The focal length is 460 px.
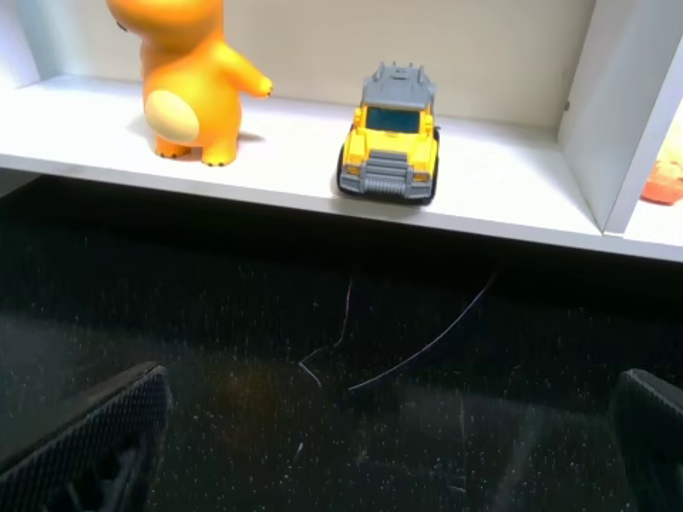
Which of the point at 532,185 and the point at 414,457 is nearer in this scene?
the point at 414,457

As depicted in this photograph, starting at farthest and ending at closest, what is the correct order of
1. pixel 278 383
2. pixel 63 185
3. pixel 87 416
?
pixel 63 185 → pixel 278 383 → pixel 87 416

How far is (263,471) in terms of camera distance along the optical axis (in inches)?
9.69

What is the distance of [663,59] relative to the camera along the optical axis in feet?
0.767

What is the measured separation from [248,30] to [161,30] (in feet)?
0.586

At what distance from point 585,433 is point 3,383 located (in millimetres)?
355

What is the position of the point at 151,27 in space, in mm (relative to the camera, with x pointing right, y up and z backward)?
(-114, 138, -282)

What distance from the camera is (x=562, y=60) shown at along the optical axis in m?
0.395

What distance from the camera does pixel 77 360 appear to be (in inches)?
12.07

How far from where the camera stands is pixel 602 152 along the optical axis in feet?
0.982

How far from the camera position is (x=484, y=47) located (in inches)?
15.92

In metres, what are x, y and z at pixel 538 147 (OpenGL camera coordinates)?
(0.170, 0.094, -0.389)

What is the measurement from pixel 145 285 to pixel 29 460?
0.327 meters

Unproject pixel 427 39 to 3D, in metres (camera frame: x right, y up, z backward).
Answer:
(0.078, 0.196, -0.412)

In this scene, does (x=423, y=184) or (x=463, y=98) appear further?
(x=463, y=98)

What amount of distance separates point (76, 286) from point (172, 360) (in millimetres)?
122

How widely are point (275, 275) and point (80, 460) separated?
31.3 cm

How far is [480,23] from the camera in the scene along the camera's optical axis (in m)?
0.394

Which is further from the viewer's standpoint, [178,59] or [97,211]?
[97,211]

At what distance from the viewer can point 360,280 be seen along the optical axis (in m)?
0.383

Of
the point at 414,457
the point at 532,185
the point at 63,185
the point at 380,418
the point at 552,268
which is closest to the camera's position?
the point at 414,457

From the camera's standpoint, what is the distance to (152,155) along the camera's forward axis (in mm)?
349

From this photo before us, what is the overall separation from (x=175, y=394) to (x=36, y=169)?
202 mm
